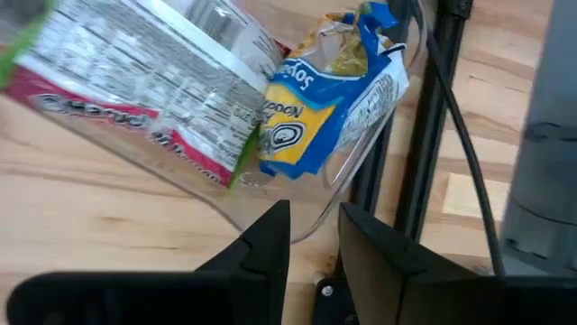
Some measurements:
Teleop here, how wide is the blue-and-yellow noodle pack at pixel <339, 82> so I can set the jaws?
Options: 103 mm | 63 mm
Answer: 63 mm
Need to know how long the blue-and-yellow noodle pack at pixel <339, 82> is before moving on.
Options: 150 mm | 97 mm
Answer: 97 mm
